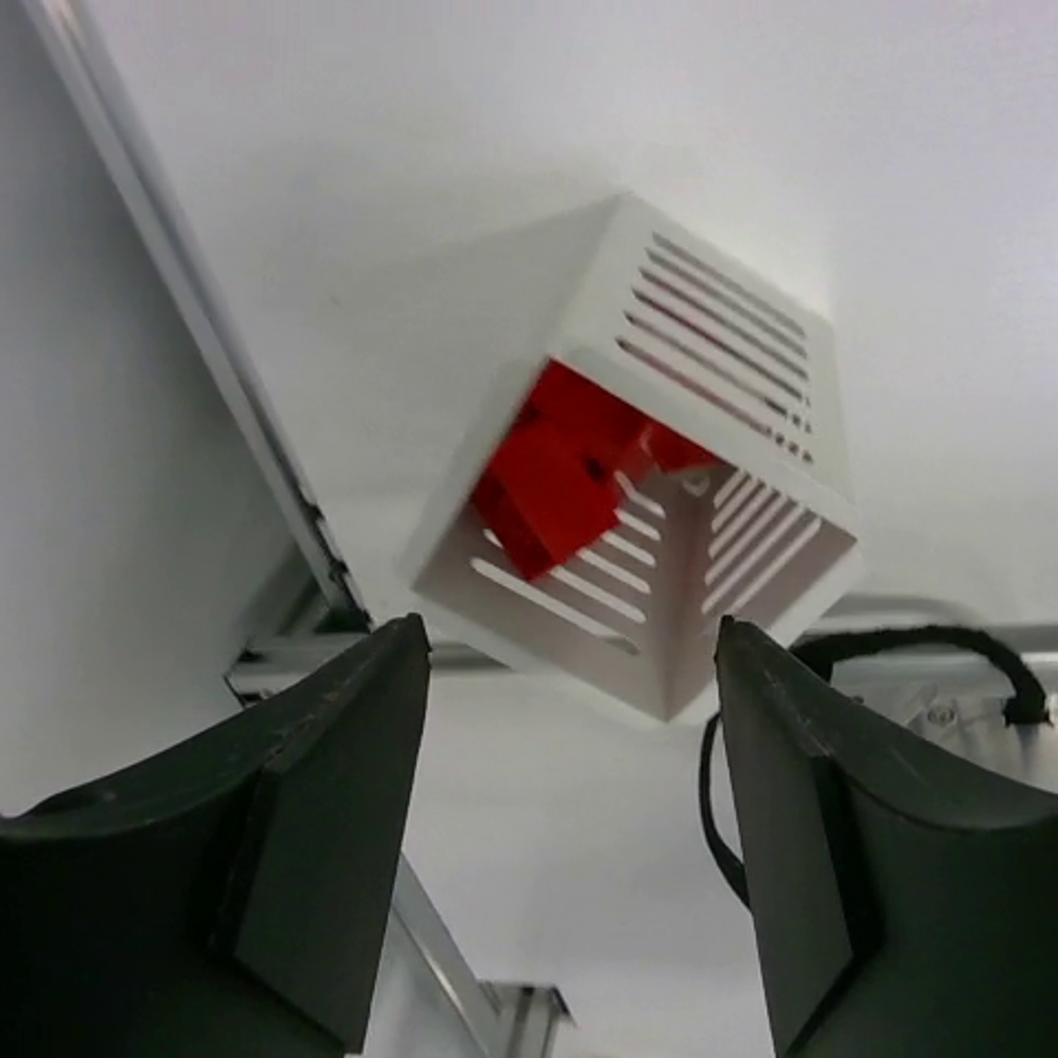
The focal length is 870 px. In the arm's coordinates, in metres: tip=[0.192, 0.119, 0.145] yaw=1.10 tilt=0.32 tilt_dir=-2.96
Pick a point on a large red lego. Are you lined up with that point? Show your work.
Large red lego: pixel (547, 494)
Where the gripper would land: (638, 433)
Offset right in the picture ≈ -0.020 m
Offset up in the picture ≈ -0.010 m
Picture right, in the arm's axes = (cos(yaw), sin(yaw)) = (cos(1.10), sin(1.10)) = (0.454, 0.891)
Picture up, in the arm's axes = (-sin(yaw), cos(yaw)) = (-0.891, 0.454)
Move = offset right × picture right + offset up × picture up = -0.020 × (0.454, 0.891) + (-0.010) × (-0.891, 0.454) = (0.000, -0.022) m
Goal = tip + move = (0.192, 0.119) + (0.000, -0.022) = (0.192, 0.097) m
Distance to move = √(0.000² + (-0.022)²) = 0.022 m
Lined up (within 0.02 m)? 0.022 ≥ 0.02, so no
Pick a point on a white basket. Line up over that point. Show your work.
White basket: pixel (646, 309)
Where the gripper would land: (638, 433)
Offset right in the picture ≈ 0.001 m
Offset up in the picture ≈ 0.029 m
Picture right, in the arm's axes = (cos(yaw), sin(yaw)) = (cos(1.10), sin(1.10)) = (0.454, 0.891)
Picture up, in the arm's axes = (-sin(yaw), cos(yaw)) = (-0.891, 0.454)
Move = offset right × picture right + offset up × picture up = 0.001 × (0.454, 0.891) + 0.029 × (-0.891, 0.454) = (-0.025, 0.014) m
Goal = tip + move = (0.192, 0.119) + (-0.025, 0.014) = (0.167, 0.133) m
Distance to move = √((-0.025)² + 0.014²) = 0.029 m
Lined up before moving (within 0.02 m)? 0.029 ≥ 0.02, so no
